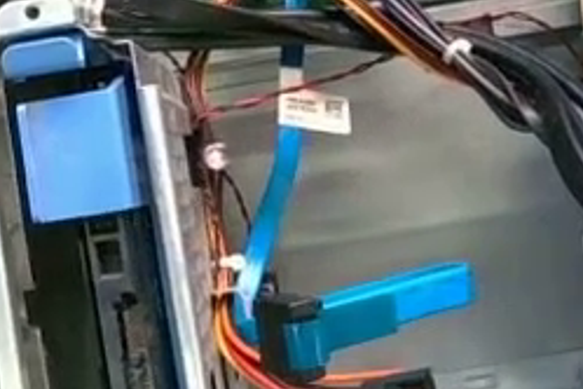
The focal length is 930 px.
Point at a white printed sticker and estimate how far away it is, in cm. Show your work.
Position in the image: (312, 111)
Endpoints: (280, 105), (350, 115)
Size in pixels = √((350 - 280)² + (115 - 105)²) = 71 px
Physical size ≈ 2.4 cm
Depth = focal length · physical size / size in pixels = 930 · 2.4 / 71 = 31.4 cm
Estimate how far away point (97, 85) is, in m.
0.207
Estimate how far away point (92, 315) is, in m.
0.201
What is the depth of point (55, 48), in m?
0.195
